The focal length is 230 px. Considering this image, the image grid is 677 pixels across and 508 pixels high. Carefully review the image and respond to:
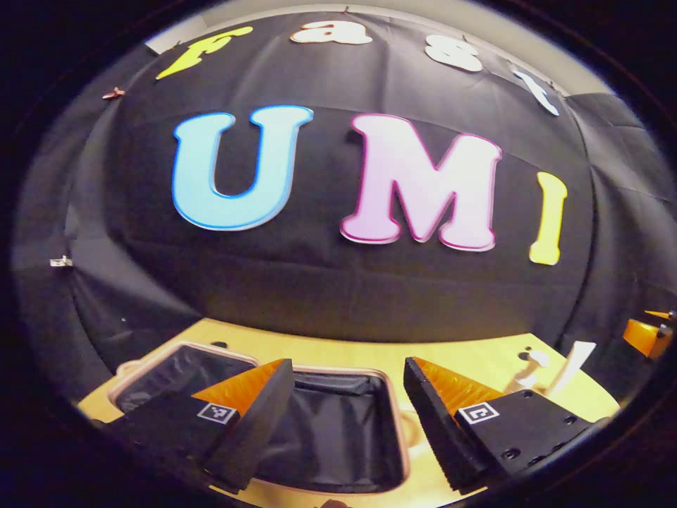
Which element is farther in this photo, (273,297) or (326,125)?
(273,297)

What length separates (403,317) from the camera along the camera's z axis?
0.51 metres

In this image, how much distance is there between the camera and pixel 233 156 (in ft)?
1.36

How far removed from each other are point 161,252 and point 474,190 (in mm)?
795

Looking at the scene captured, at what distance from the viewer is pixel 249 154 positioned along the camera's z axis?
1.351 feet

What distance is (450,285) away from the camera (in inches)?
18.65

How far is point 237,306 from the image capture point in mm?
547

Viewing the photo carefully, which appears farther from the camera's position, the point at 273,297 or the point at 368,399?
the point at 273,297

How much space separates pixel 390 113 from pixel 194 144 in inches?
17.54

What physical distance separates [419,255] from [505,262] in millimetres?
249

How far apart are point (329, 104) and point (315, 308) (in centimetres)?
51.4

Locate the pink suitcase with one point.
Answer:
[399,416]

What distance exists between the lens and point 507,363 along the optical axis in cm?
43.7

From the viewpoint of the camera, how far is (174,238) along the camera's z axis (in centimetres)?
46.6

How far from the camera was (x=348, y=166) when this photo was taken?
0.41 m

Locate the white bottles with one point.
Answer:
[571, 363]

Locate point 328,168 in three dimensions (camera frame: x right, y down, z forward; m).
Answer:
(-0.020, -0.185, 0.411)

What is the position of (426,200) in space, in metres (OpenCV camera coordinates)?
(0.169, -0.119, 0.412)
